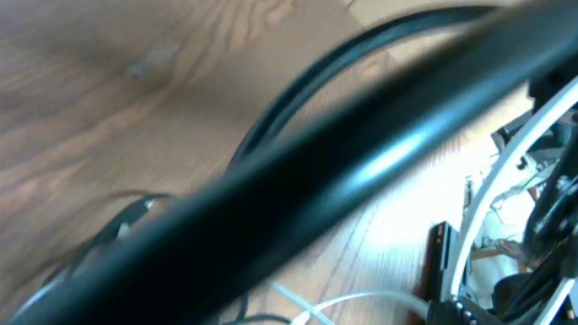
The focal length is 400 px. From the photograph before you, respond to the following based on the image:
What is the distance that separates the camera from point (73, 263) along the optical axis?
28.6cm

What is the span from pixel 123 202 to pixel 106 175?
1.05 inches

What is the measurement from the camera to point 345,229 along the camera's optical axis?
0.48 meters

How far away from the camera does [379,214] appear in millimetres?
537

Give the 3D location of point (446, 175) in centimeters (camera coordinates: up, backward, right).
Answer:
(-2.5, -72.0, 29.0)

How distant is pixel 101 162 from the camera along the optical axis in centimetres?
33.9

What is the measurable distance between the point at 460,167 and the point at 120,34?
0.65 meters

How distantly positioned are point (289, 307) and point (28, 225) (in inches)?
8.77

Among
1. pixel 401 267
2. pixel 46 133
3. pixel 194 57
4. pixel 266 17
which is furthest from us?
pixel 266 17

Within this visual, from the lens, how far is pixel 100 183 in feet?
1.08

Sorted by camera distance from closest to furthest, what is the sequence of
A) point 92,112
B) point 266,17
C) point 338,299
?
point 92,112
point 338,299
point 266,17

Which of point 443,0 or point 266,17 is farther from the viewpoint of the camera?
point 443,0

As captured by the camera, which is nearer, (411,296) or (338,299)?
(338,299)

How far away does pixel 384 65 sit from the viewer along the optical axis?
2.619 ft

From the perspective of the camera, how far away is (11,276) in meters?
0.26

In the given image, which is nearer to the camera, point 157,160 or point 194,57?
point 157,160

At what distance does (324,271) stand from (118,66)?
0.964ft

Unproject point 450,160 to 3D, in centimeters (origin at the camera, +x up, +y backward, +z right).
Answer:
(0.4, -77.0, 32.0)

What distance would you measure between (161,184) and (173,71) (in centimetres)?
14.4

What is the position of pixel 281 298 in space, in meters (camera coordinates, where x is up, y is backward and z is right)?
(-0.130, -0.375, -0.007)

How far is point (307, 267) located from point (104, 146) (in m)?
0.23

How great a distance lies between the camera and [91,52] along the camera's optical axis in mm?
391

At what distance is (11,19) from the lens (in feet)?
1.18
